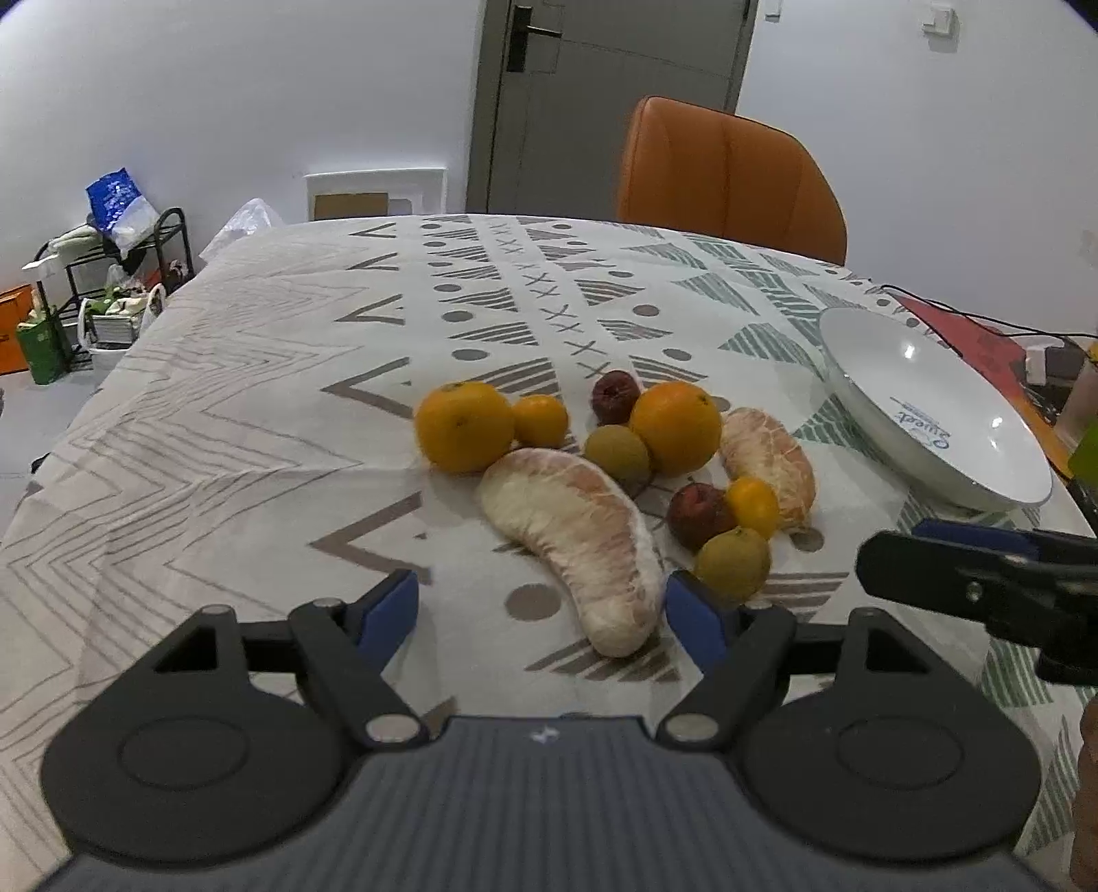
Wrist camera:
Which would survive longer if the image were gradually cropped from the right: the small round fruit at [733, 562] or the orange at [463, 423]?
Answer:
the orange
Suppose a tracker confused the two and placed the small round fruit at [733, 562] at the orange at [463, 423]'s location. In the image, is its error toward the left or right?
Answer:
left
